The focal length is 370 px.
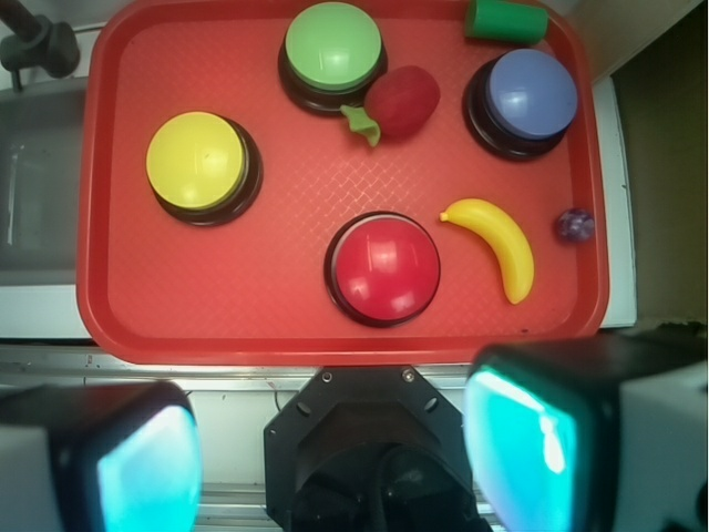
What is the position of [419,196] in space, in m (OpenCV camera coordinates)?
(0.063, -0.056, 0.276)

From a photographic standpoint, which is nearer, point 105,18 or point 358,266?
point 358,266

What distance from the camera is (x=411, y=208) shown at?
27.6cm

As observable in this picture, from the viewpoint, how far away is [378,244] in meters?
0.24

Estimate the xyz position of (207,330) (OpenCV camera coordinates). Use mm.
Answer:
(-95, 44, 268)

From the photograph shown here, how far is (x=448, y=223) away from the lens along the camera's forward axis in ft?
0.91

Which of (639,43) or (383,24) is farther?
(383,24)

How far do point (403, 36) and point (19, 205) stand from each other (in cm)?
33.6

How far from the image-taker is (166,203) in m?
0.25

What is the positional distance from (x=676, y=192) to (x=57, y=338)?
18.84 inches

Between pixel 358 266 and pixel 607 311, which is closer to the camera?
pixel 358 266

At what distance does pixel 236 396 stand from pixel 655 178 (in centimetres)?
36.0

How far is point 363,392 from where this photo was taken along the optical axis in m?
0.25

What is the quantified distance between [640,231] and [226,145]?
1.075 feet

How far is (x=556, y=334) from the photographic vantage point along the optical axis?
271 millimetres

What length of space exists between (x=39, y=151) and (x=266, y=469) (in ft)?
0.99

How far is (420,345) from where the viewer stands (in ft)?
0.86

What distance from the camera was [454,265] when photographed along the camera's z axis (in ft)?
0.90

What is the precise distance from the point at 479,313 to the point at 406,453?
0.13m

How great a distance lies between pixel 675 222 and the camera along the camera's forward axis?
0.811 ft

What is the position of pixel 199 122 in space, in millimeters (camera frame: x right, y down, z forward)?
(-93, -102, 245)
